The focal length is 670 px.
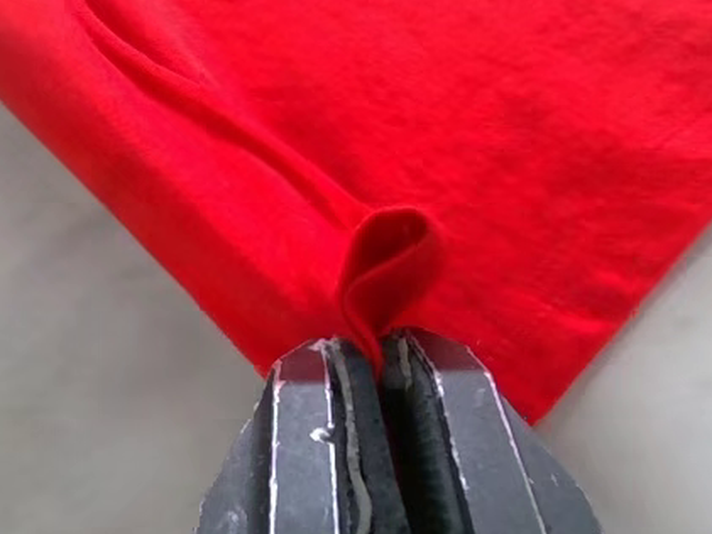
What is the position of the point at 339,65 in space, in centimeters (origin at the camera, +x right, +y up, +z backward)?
(-0.4, 4.5, -14.8)

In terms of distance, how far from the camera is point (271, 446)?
0.214ft

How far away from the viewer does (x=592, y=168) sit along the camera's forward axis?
5.17 inches

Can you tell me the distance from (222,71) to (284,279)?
0.215 ft

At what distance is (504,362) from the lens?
10.8 centimetres

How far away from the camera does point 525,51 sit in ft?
0.483

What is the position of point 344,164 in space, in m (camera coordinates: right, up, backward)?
(-0.003, 0.020, -0.133)

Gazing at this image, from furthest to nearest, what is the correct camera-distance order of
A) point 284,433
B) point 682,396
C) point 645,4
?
point 645,4, point 682,396, point 284,433

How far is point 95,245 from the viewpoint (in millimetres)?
139

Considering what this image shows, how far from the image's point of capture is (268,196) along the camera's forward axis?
0.401 feet

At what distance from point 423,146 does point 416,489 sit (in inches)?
3.17

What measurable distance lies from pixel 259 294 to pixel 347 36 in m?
0.074

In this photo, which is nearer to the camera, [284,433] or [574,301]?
[284,433]

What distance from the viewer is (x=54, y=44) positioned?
5.88 inches

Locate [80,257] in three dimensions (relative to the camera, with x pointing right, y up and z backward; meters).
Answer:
(-0.060, 0.002, -0.139)

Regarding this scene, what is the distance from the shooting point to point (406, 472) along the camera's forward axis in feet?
0.240

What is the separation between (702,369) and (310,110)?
0.089 m

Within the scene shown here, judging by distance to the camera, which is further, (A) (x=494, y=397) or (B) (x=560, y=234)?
(B) (x=560, y=234)

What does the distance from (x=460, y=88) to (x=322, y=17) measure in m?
0.039

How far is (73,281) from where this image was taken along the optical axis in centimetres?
13.7

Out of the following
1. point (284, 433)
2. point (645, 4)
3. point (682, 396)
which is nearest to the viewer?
point (284, 433)

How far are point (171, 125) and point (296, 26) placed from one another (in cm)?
4.3

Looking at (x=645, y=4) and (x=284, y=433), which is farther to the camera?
(x=645, y=4)
